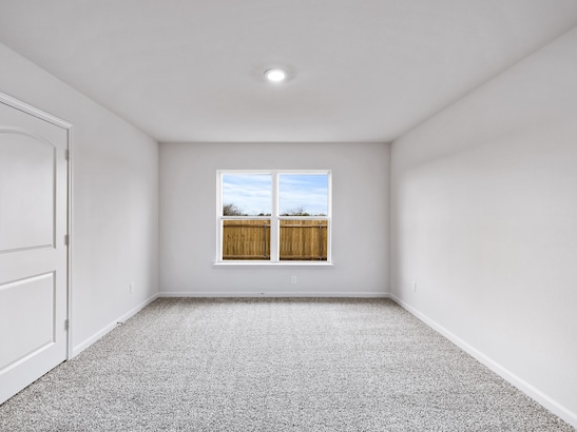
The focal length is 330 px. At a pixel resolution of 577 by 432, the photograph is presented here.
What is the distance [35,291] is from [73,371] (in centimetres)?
72

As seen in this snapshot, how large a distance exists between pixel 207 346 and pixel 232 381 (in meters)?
0.75

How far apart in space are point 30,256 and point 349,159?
4.07m

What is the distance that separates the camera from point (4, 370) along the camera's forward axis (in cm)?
215

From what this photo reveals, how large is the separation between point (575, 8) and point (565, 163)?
0.85 m

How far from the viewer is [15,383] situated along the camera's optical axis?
224 cm

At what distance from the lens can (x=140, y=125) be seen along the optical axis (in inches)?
159

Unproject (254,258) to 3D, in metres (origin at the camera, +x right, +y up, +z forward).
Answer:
(-0.54, -0.67, 5.24)

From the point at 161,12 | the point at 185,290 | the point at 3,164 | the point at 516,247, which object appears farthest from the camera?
the point at 185,290

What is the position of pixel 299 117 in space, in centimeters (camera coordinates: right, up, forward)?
(11, 110, 371)

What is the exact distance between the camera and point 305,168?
5.07 m

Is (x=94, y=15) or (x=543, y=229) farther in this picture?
(x=543, y=229)

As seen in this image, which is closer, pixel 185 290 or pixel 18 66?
pixel 18 66

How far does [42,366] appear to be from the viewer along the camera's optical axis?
249cm

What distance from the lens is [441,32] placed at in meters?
2.04

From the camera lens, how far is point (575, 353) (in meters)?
2.04

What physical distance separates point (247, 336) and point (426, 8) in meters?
3.07

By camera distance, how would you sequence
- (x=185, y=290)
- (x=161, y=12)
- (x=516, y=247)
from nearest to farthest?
(x=161, y=12)
(x=516, y=247)
(x=185, y=290)

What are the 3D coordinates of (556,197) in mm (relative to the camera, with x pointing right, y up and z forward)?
(1687, 117, 2166)

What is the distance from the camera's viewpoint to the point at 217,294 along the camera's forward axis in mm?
5008

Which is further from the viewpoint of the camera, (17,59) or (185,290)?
(185,290)

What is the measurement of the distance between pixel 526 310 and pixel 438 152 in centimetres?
182

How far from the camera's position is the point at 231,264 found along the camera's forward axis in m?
5.02
